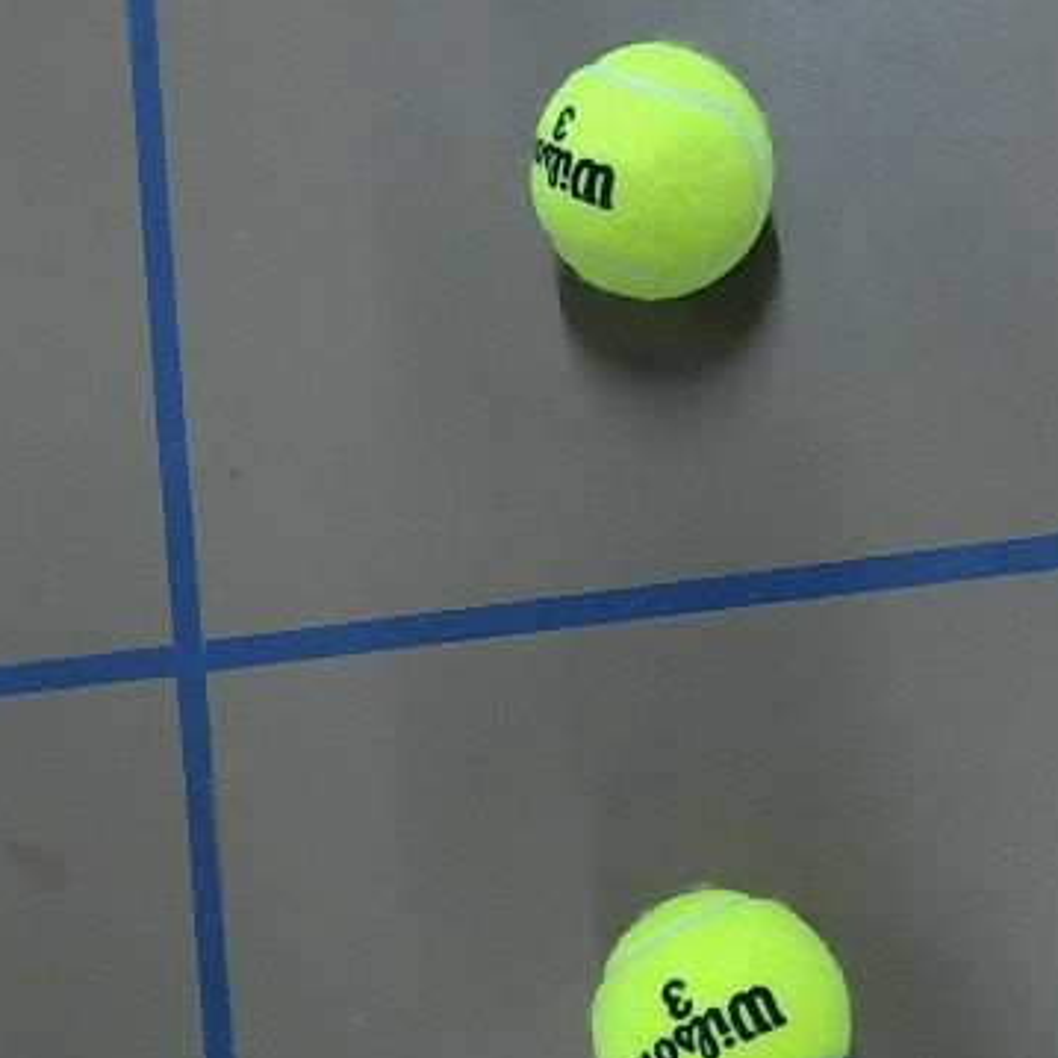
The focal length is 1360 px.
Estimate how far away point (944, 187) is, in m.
0.40
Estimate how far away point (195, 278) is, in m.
0.44
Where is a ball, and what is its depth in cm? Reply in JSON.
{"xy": [652, 154], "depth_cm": 35.3}
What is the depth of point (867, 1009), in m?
0.40
